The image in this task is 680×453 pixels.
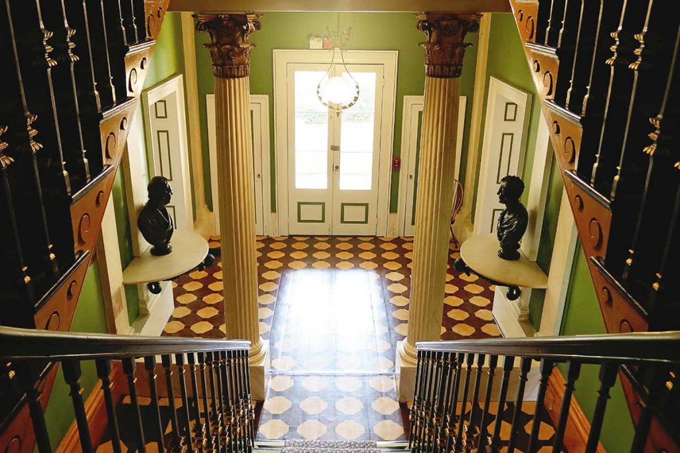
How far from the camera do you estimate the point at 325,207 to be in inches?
358

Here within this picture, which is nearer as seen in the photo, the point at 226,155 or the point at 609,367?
the point at 609,367

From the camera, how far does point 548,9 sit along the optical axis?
272 centimetres

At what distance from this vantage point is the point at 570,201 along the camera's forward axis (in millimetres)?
2332

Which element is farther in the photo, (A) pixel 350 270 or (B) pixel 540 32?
(A) pixel 350 270

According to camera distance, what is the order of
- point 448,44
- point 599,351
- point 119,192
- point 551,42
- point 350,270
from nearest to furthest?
point 599,351 < point 551,42 < point 448,44 < point 119,192 < point 350,270

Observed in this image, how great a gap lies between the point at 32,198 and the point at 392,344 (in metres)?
4.99

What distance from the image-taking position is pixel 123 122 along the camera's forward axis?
252cm

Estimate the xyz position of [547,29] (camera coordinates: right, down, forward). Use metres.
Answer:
(0.92, -0.88, 2.60)

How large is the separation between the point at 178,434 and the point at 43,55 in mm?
1396

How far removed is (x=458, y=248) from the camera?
343 inches

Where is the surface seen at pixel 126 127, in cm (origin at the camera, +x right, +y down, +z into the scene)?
(-93, -43, 255)

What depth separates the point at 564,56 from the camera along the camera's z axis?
7.98ft

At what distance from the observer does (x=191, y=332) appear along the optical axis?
6.55m

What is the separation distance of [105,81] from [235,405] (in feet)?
6.54

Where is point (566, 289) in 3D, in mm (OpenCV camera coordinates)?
(1985, 552, 5125)

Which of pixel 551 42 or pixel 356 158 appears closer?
pixel 551 42

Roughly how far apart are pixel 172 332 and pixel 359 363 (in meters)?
2.14

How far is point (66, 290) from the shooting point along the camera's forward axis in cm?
202

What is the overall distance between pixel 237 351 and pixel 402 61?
580cm

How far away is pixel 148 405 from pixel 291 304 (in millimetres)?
2243

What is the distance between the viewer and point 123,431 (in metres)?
4.98

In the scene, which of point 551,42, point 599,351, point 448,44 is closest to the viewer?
point 599,351
